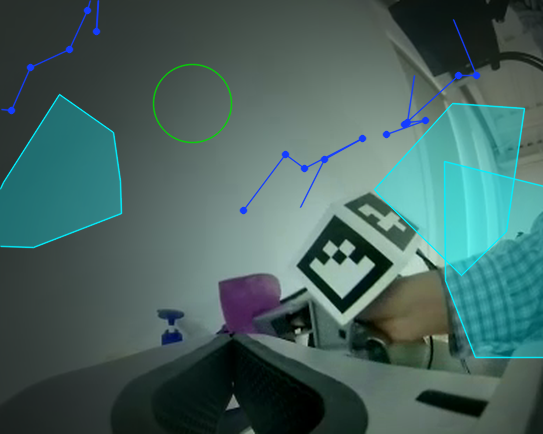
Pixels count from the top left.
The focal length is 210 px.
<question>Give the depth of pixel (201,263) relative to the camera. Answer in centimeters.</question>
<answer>32.9</answer>
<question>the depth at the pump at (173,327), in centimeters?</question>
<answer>28.2</answer>
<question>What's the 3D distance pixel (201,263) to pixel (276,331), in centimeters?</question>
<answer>17.8</answer>
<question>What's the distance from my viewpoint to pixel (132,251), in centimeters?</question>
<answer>27.6</answer>
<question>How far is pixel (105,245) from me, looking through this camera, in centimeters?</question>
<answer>25.5</answer>
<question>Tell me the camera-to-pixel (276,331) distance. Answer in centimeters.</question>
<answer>20.9</answer>
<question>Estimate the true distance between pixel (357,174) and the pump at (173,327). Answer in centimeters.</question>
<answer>55.4</answer>
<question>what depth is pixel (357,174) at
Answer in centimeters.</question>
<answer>56.3</answer>
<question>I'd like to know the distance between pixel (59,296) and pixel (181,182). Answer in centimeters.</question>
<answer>27.8</answer>
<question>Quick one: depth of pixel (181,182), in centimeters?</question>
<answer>33.1</answer>
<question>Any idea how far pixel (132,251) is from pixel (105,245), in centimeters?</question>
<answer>4.6</answer>
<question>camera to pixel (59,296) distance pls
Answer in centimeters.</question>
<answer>20.5</answer>
